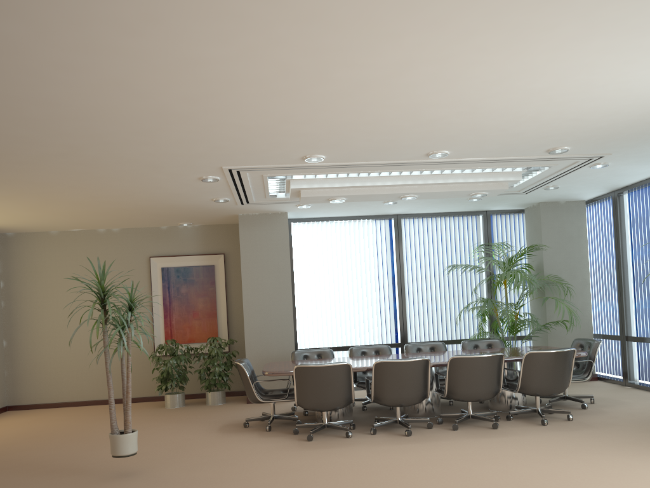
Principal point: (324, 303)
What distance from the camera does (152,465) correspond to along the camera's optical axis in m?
5.51

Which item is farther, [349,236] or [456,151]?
[349,236]

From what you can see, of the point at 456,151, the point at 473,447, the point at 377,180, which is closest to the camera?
the point at 473,447

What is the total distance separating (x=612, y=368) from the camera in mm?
9285

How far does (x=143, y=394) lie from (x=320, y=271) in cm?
375

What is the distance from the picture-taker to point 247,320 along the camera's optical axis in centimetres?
898

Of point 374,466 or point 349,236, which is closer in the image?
point 374,466

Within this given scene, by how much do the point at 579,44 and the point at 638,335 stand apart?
6161 millimetres

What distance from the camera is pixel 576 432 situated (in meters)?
5.92

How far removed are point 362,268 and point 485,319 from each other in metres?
2.28

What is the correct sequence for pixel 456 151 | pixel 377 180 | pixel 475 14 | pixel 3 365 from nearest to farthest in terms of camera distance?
pixel 475 14 < pixel 456 151 < pixel 377 180 < pixel 3 365

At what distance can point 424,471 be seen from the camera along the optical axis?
482 cm

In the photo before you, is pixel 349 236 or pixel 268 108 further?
pixel 349 236

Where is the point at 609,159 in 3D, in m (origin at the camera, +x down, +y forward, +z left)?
(-1.72, 6.65, -3.38)

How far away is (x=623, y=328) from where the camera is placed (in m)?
8.66

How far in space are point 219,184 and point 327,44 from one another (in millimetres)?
3725

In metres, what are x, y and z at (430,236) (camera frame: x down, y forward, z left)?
(-1.19, 10.01, -1.88)

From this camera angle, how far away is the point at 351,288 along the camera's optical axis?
9.90 m

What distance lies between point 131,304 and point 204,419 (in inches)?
124

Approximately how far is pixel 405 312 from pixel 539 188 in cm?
303

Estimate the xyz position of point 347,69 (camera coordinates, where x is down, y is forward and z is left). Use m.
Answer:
(-1.57, 3.76, -0.15)

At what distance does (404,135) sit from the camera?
208 inches

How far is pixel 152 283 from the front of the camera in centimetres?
973
